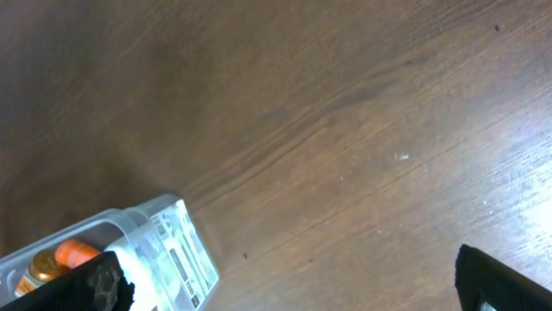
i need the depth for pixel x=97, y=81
around 0.339m
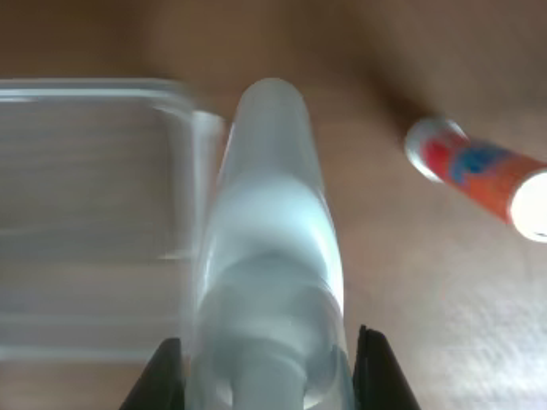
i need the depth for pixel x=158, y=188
around 0.339m
